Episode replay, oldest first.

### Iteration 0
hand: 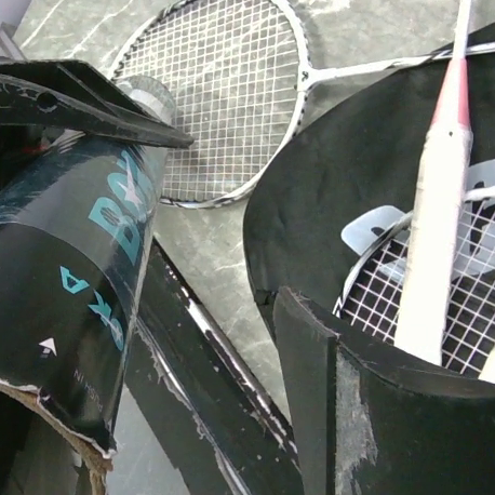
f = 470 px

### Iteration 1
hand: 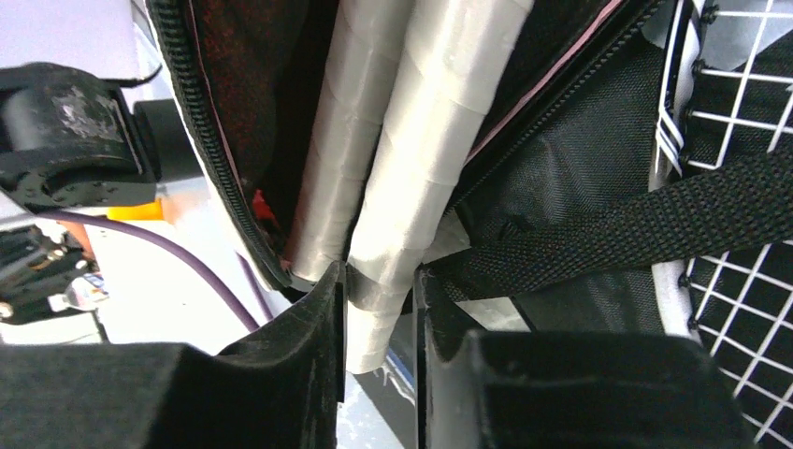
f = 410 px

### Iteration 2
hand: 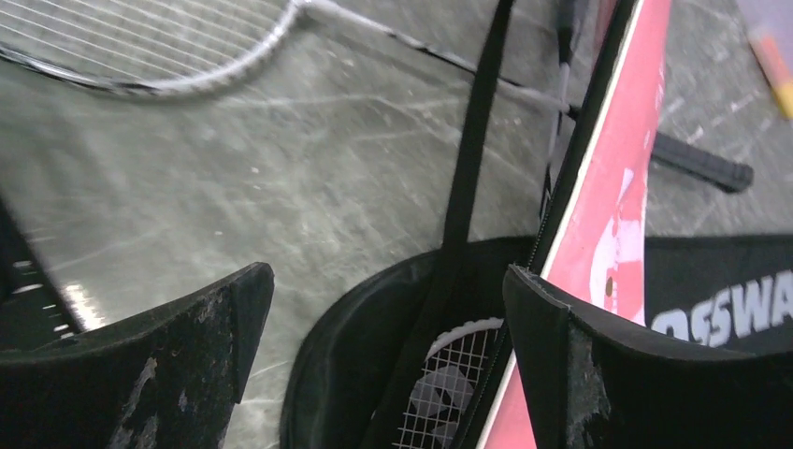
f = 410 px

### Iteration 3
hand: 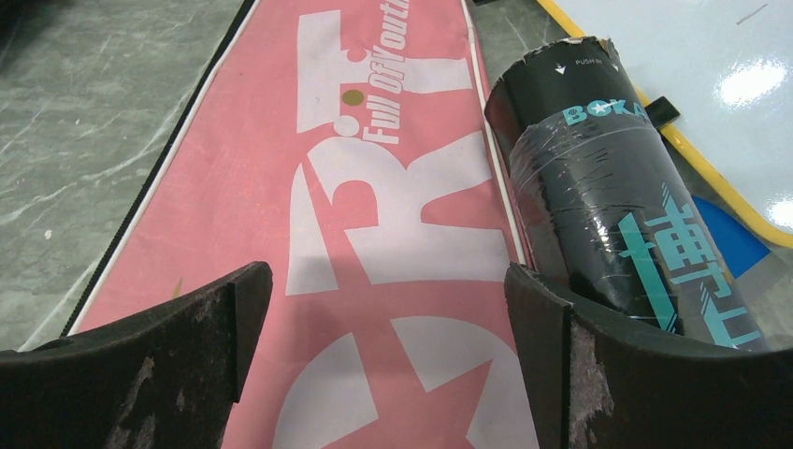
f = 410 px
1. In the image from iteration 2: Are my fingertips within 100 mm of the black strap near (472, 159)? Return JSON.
{"estimate": false}
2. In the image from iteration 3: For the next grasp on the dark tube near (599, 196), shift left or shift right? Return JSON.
{"estimate": "right"}
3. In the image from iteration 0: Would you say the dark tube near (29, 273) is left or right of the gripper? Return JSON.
{"estimate": "left"}
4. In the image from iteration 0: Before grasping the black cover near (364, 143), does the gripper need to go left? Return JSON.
{"estimate": false}
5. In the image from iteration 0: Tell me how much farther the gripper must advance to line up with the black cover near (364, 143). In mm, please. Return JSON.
{"estimate_mm": 185}
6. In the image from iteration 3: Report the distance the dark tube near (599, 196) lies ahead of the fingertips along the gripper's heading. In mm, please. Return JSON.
{"estimate_mm": 19}
